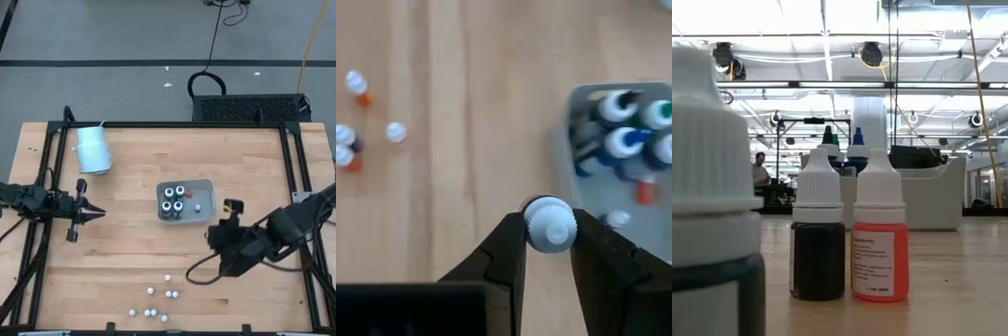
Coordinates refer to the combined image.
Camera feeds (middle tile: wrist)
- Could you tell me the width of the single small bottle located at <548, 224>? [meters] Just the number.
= 0.015
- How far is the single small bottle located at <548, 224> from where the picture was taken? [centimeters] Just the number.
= 8.8
